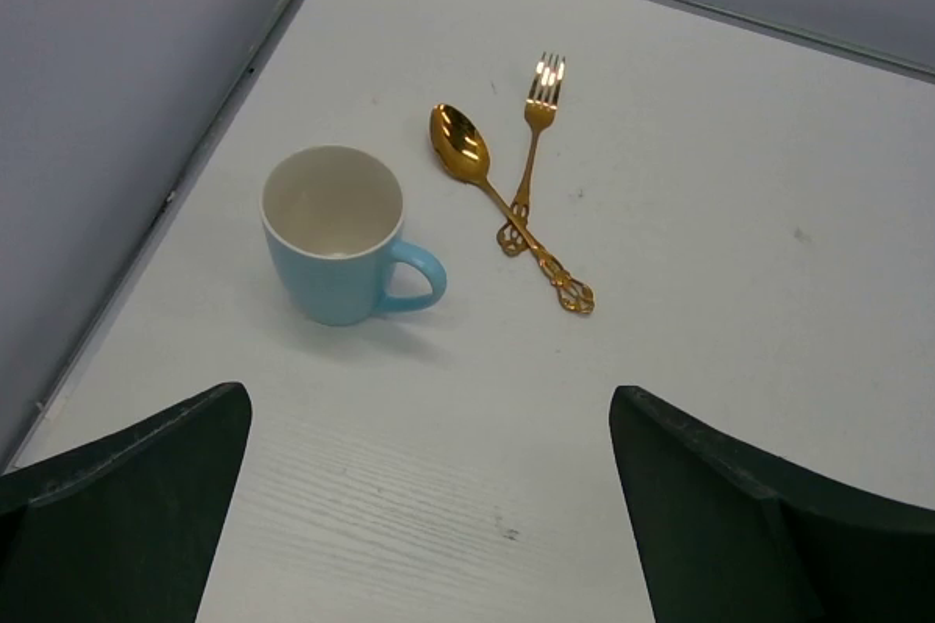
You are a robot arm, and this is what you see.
Operator: Splitting the photo into two halves along a vertical line through the gripper, is the light blue mug found in the left or right part?
Robot: Left.
Operator: Would a small rightward step of the gripper, as seen by the wrist camera, shrink its side-to-side gap to the light blue mug?
Robot: No.
